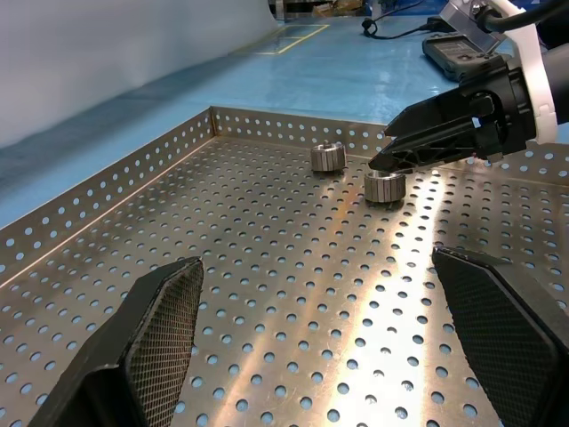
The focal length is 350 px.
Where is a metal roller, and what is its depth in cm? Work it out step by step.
Location: (326, 156)
Endpoints: (311, 158), (345, 155)
Size in the image = sqrt((345 - 311)**2 + (158 - 155)**2) = 34 px
Real size ~ 3.3 cm
Distance from the camera = focal length * real size / size in the image = 350 * 3.3 / 34 = 34.0 cm
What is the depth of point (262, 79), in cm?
65.4
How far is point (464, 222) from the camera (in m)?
0.278
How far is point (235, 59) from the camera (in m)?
0.800
